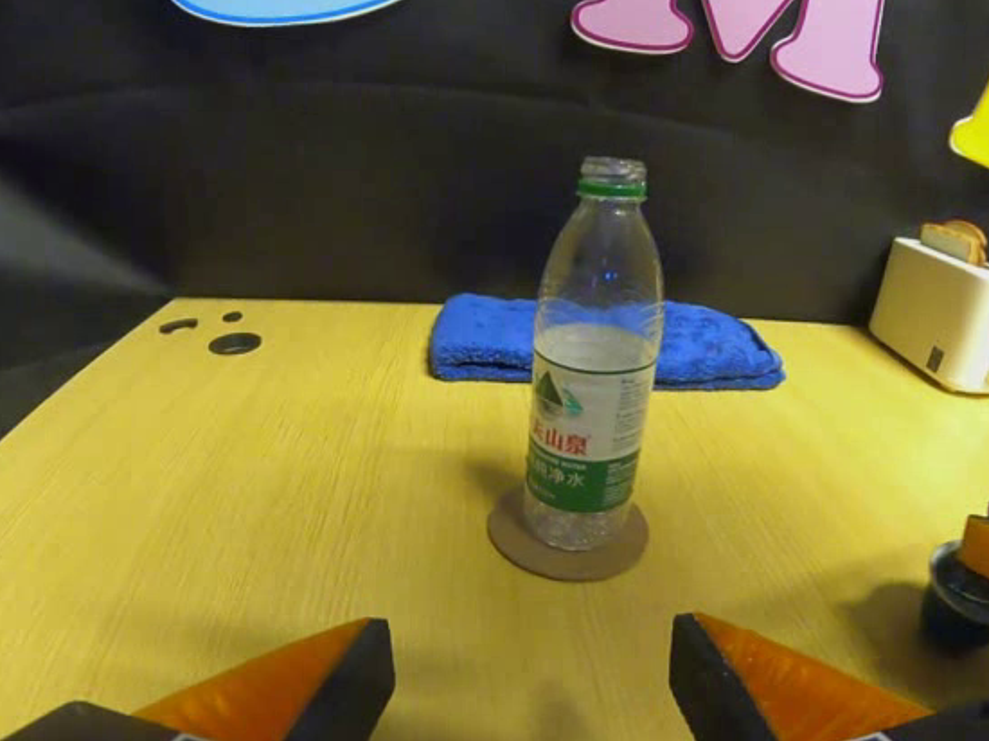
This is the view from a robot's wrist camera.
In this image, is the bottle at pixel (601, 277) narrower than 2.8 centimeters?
No
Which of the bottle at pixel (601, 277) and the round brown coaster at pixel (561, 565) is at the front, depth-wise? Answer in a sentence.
Of the bottle at pixel (601, 277) and the round brown coaster at pixel (561, 565), the lower depth value goes to the bottle.
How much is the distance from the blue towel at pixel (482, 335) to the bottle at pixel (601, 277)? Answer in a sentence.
The segment joining the blue towel at pixel (482, 335) and the bottle at pixel (601, 277) has a length of 29.4 centimeters.
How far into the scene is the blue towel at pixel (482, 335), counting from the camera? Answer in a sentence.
In this image, the depth of the blue towel at pixel (482, 335) is roughly 51.5 centimeters.
